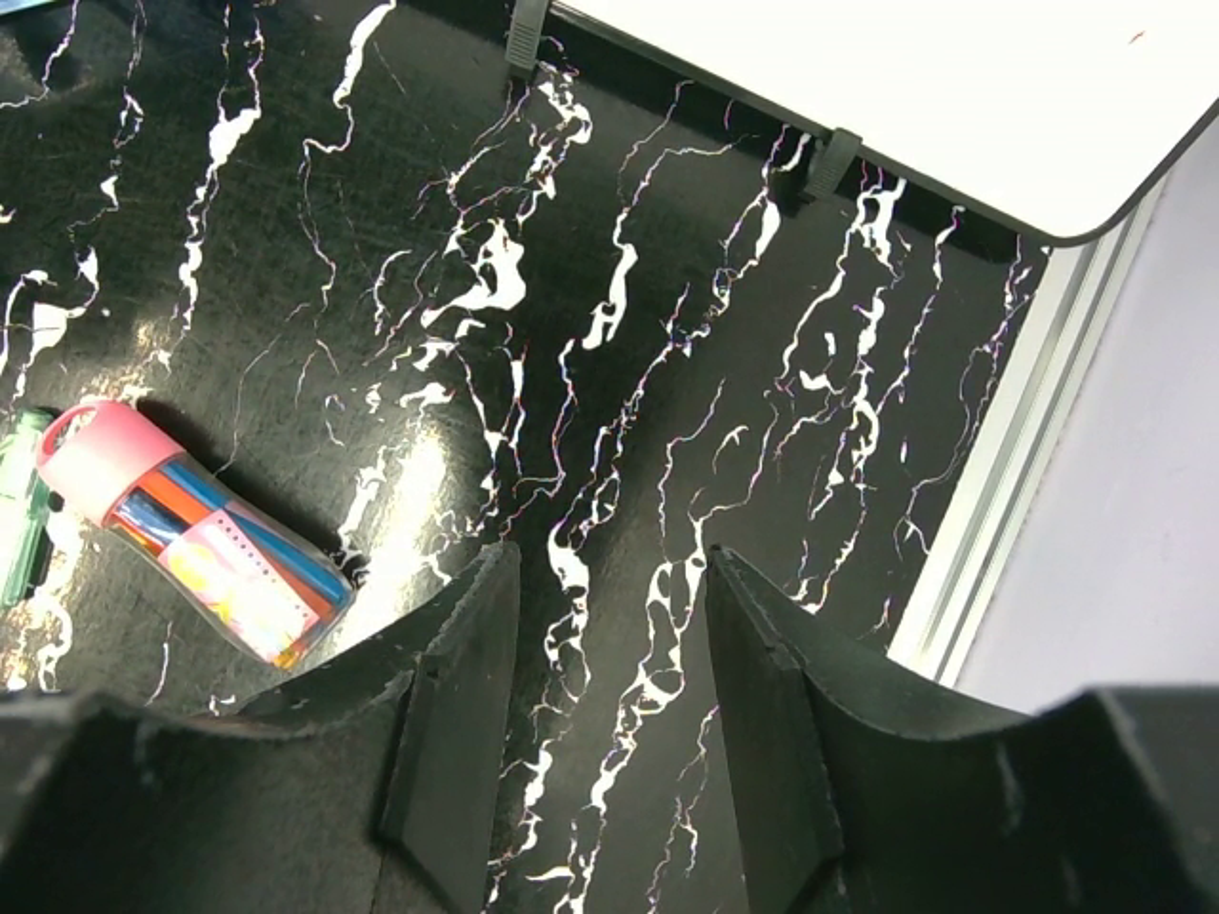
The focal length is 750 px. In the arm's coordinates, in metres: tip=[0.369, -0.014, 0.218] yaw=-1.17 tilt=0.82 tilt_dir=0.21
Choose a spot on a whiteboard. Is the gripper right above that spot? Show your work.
Whiteboard: at (1035, 105)
Going straight down, the gripper lands at: (530, 476)
Gap right in the image ≈ 0.215 m
Gap up in the image ≈ 0.160 m
Image right, in the arm's axes = (cos(yaw), sin(yaw)) = (cos(-1.17), sin(-1.17)) = (0.390, -0.921)
Image up, in the arm's axes = (-sin(yaw), cos(yaw)) = (0.921, 0.390)
Move = gap right × image right + gap up × image up = 0.215 × (0.390, -0.921) + 0.160 × (0.921, 0.390) = (0.231, -0.136) m
Goal = tip + move = (0.369, -0.014) + (0.231, -0.136) = (0.600, -0.150) m
Distance to move = √(0.231² + (-0.136)²) = 0.268 m
Lined up (within 0.02 m)? 0.268 ≥ 0.02, so no
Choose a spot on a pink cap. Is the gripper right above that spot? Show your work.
Pink cap: at (103, 457)
Going straight down, the gripper lands at: (530, 476)
Gap right in the image ≈ -0.166 m
Gap up in the image ≈ 0.015 m
Image right, in the arm's axes = (cos(yaw), sin(yaw)) = (cos(-1.17), sin(-1.17)) = (0.390, -0.921)
Image up, in the arm's axes = (-sin(yaw), cos(yaw)) = (0.921, 0.390)
Move = gap right × image right + gap up × image up = -0.166 × (0.390, -0.921) + 0.015 × (0.921, 0.390) = (-0.051, 0.159) m
Goal = tip + move = (0.369, -0.014) + (-0.051, 0.159) = (0.318, 0.145) m
Distance to move = √((-0.051)² + 0.159²) = 0.167 m
Lined up (within 0.02 m)? 0.167 ≥ 0.02, so no
